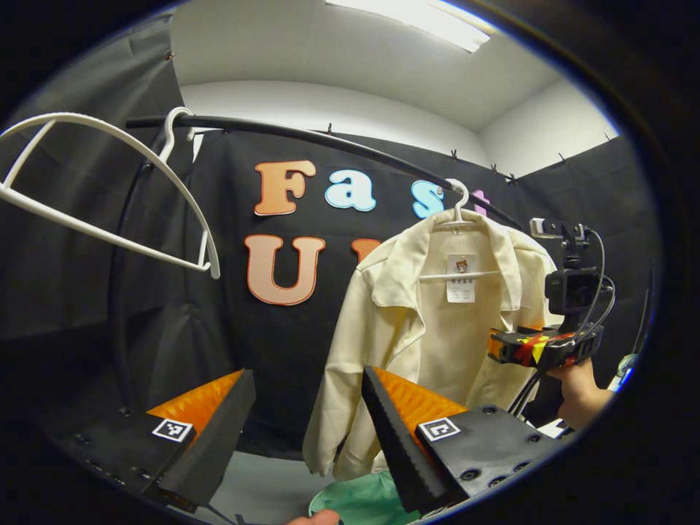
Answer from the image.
In camera coordinates, the spot at pixel (x=266, y=415) has a depth of 81 cm.
From the look of it, the spot at pixel (x=197, y=224) is 87 cm from the camera.
From the viewpoint of this photo, the spot at pixel (x=216, y=425) is 7 cm away.
The depth of the spot at pixel (x=198, y=417) is 7 cm.
The z-distance from the camera to the spot at pixel (x=294, y=230) is 97 cm.
Measured from the camera, the spot at pixel (x=165, y=155) is 15 cm away.
The spot at pixel (x=308, y=336) is at a depth of 91 cm.
